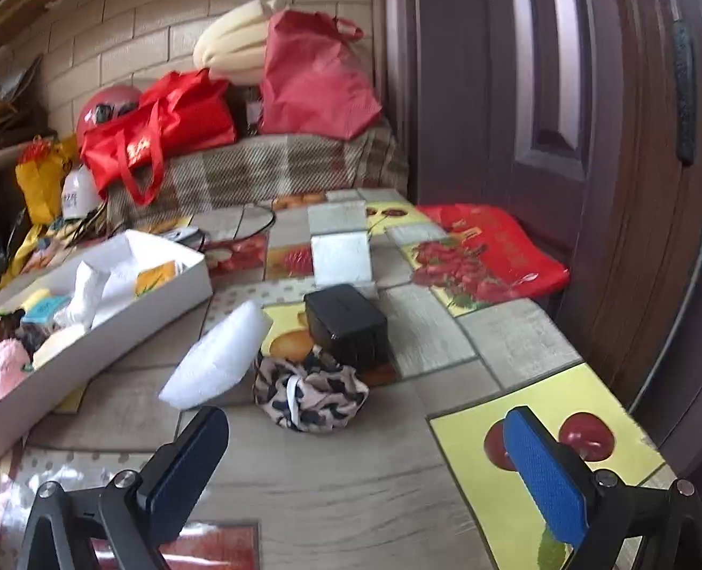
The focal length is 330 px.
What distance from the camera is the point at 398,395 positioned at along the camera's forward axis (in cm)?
20.1

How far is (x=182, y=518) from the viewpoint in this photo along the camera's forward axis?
2.45 inches

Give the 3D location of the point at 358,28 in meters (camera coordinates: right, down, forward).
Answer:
(0.010, -0.748, 0.744)

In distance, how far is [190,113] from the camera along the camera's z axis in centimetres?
59.1

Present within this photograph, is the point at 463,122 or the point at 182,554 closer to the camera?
the point at 182,554

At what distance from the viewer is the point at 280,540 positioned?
117 mm

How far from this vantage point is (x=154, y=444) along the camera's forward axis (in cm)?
16.4

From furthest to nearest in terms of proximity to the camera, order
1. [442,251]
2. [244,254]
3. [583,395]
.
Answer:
[244,254] → [442,251] → [583,395]

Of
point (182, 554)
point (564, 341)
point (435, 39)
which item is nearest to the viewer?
point (182, 554)

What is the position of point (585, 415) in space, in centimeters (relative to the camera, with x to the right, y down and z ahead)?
(14.5, 7.8, 15.4)

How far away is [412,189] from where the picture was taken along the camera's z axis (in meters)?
0.737

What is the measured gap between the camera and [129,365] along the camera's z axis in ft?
0.753

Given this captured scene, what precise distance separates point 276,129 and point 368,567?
2.485 ft

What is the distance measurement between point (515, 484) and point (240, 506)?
0.468ft

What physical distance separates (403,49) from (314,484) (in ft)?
2.770

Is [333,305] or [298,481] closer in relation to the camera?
[298,481]

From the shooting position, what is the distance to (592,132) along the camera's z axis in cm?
37.1

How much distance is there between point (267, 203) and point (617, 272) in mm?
559

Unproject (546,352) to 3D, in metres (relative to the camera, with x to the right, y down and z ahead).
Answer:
(0.141, 0.047, 0.205)

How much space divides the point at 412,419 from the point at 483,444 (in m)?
0.045

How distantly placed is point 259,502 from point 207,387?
0.067 m

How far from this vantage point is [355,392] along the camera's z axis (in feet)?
0.564
